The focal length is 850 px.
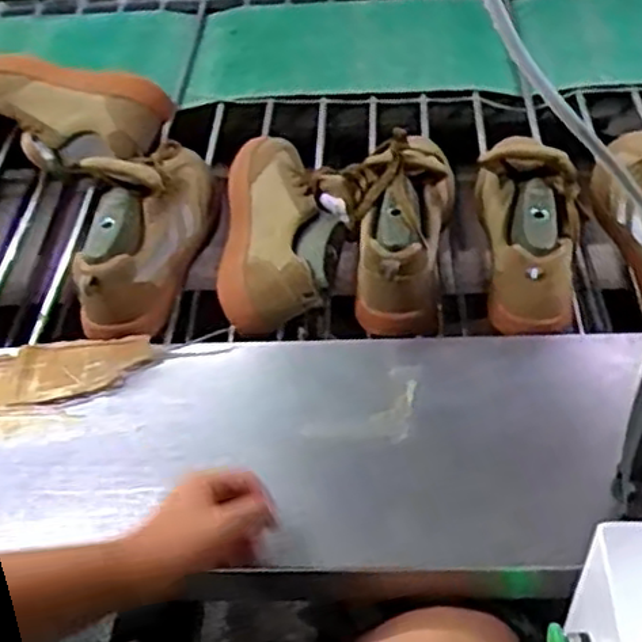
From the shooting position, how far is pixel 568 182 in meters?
0.83

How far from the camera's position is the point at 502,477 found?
700mm

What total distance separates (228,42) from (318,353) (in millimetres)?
764

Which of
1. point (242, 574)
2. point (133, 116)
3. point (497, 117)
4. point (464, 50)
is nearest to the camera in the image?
point (242, 574)

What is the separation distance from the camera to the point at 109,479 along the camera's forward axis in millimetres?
735

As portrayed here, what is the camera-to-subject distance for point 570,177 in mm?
832

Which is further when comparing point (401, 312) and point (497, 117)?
point (497, 117)

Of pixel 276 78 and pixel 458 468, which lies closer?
pixel 458 468

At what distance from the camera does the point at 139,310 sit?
2.835 feet

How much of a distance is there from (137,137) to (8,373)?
0.46 meters

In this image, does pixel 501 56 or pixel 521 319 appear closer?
pixel 521 319

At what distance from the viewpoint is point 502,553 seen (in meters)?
0.66

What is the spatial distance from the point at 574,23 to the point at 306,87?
1.429 feet

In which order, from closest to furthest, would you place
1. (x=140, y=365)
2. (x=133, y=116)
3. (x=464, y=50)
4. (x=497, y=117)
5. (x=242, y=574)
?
(x=242, y=574) < (x=140, y=365) < (x=133, y=116) < (x=464, y=50) < (x=497, y=117)

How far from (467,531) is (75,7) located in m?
1.36

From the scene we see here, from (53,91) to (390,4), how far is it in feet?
2.04

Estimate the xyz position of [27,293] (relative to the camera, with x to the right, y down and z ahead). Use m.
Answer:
(-0.509, -0.047, 1.482)

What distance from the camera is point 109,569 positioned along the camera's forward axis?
0.60m

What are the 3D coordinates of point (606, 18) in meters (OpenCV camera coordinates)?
(0.435, -0.461, 1.284)

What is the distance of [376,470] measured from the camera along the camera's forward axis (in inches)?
28.37

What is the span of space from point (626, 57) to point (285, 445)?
32.87 inches

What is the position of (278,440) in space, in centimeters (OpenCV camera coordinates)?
(-3.7, 10.5, 75.0)

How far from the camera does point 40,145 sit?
114.5 centimetres
